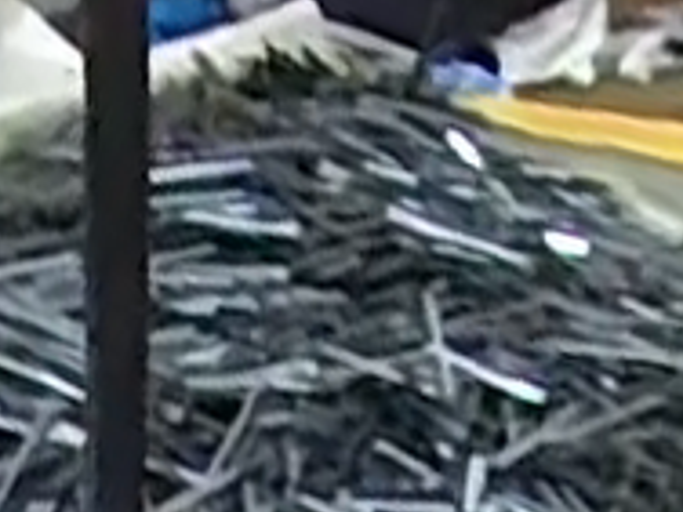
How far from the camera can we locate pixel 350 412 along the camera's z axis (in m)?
0.88

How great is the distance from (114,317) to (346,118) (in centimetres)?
76.9

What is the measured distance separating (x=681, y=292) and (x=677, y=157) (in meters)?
0.21

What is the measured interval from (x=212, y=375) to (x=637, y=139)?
1.227 feet

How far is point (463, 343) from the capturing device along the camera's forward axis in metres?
0.92

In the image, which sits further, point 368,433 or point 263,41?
point 263,41

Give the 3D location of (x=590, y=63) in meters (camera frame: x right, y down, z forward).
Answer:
(0.184, -0.142, 1.563)

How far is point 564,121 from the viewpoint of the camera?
3.948 feet

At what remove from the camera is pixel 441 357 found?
0.91 meters

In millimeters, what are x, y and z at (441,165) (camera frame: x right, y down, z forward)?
(53, -48, 1130)

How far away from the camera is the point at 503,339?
918mm

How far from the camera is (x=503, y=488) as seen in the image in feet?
2.69

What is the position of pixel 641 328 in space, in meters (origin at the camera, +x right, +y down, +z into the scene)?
(0.133, 0.032, 0.937)

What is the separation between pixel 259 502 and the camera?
0.84m

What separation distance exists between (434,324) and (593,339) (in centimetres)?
7.0

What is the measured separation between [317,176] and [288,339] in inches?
3.70

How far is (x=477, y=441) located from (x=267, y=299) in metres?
0.12

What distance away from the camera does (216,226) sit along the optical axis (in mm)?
933

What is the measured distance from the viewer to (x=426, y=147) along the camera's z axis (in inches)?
44.24
